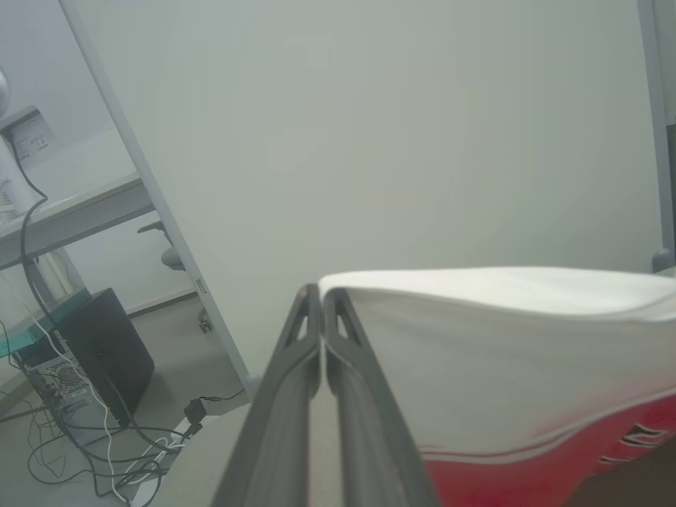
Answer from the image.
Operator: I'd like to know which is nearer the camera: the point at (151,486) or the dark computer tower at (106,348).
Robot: The point at (151,486)
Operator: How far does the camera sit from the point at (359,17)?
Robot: 59.7 cm
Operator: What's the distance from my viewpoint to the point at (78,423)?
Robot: 114.7 cm
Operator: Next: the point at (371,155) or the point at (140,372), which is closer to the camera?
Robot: The point at (371,155)
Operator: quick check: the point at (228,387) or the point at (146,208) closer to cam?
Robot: The point at (146,208)
